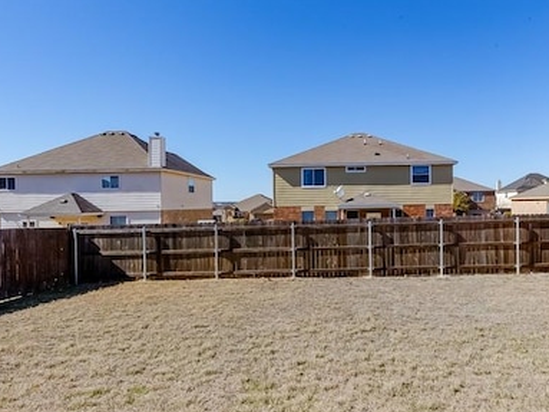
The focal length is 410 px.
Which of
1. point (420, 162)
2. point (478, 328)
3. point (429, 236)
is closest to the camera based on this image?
point (478, 328)

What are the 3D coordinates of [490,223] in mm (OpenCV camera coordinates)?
(6323, 509, 11217)

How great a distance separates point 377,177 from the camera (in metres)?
20.6

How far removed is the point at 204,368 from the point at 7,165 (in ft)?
79.0

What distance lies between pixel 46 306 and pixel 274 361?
641 cm

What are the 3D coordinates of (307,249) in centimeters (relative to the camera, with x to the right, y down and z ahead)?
(102, 127, 1209)

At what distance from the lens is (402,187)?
803 inches

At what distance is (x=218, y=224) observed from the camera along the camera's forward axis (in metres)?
12.8

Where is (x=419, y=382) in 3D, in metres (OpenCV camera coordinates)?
(1.52, 1.85, 4.12)

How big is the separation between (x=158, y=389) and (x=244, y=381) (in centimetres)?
86

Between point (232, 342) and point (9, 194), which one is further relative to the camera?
point (9, 194)

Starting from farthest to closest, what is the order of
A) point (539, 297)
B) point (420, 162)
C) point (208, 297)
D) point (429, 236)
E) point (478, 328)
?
point (420, 162)
point (429, 236)
point (208, 297)
point (539, 297)
point (478, 328)

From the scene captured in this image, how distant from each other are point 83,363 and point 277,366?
7.88ft

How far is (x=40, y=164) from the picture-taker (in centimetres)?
2470

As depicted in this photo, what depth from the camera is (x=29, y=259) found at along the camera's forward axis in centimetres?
1127

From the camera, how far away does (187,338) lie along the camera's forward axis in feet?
21.0

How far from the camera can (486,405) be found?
3.47 metres

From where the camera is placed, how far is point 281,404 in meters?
3.86

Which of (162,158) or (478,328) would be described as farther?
(162,158)

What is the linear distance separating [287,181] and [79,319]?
14201 mm

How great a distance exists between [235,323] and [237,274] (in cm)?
521

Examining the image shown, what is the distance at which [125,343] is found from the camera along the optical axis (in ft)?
20.6
